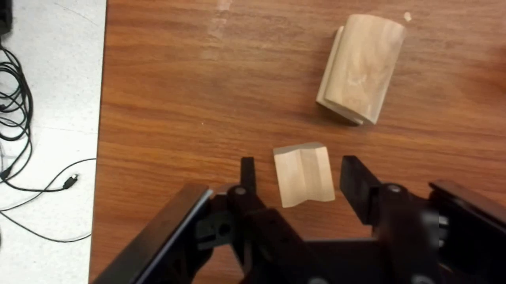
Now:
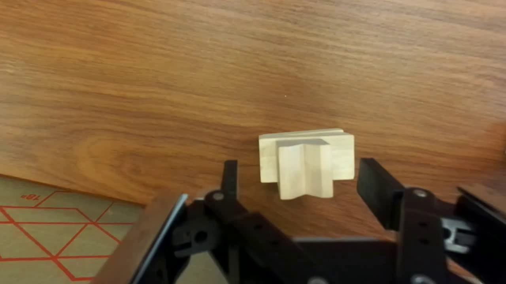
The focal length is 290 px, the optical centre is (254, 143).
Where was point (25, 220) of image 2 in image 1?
out of view
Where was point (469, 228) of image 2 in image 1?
on the gripper
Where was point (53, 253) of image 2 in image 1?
out of view
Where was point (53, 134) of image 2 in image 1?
out of view
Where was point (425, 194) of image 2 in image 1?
on the gripper
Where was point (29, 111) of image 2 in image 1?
out of view
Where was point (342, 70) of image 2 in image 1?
out of view
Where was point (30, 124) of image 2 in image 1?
out of view
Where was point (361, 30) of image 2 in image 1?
out of view
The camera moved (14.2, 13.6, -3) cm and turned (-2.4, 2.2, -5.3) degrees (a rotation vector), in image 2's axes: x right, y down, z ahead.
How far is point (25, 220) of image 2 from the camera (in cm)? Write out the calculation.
Match in image 1: out of view, so can't triangulate
Estimated depth ≈ 22.6 cm
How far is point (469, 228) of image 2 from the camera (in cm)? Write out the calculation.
Match in image 1: it moves with the camera, so can't triangulate
Estimated depth ≈ 10.8 cm
